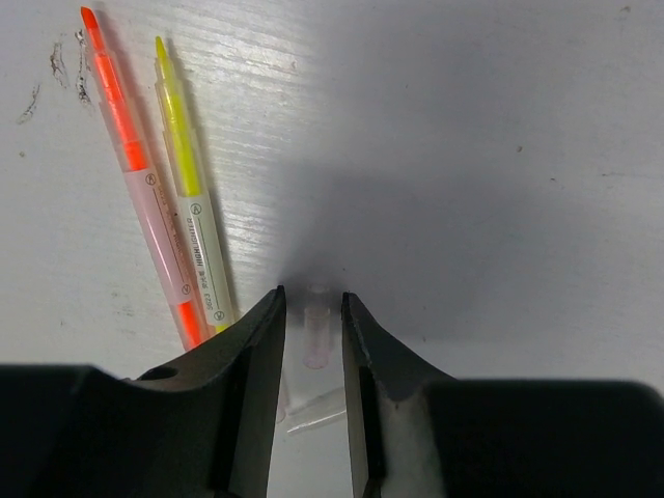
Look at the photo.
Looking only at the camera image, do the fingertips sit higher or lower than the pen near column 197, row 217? lower
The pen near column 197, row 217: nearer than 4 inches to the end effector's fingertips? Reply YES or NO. YES
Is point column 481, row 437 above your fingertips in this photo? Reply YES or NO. NO
